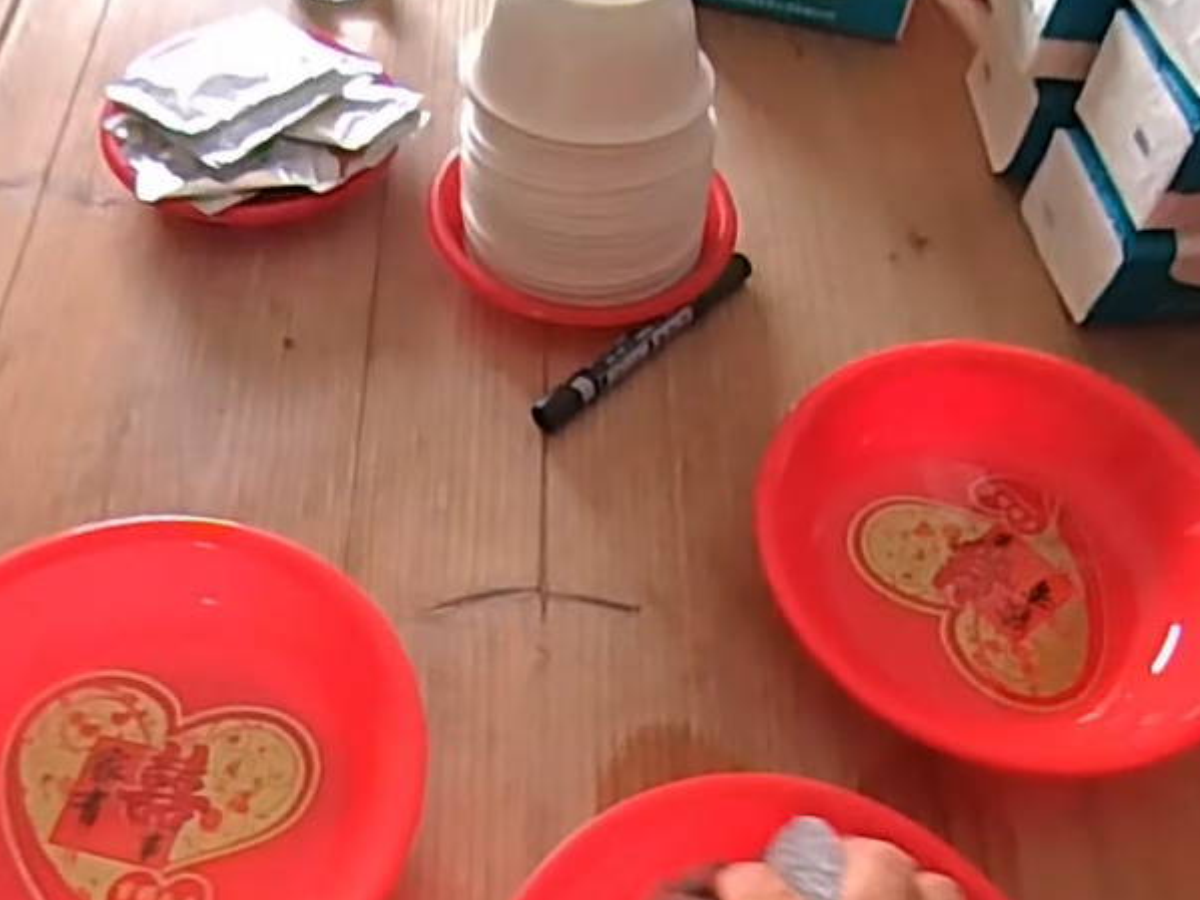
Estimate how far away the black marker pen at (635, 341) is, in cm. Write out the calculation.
Edges: (537, 424), (750, 260)
Real size across the view ≈ 12.3 cm
Size in pixels = √((750 − 537)² + (424 − 260)²) = 269 px
Focal length ≈ 1200 px
Distance from the camera = focal length × real size / size in pixels = 1200 × 12.3 / 269 = 54.9 cm
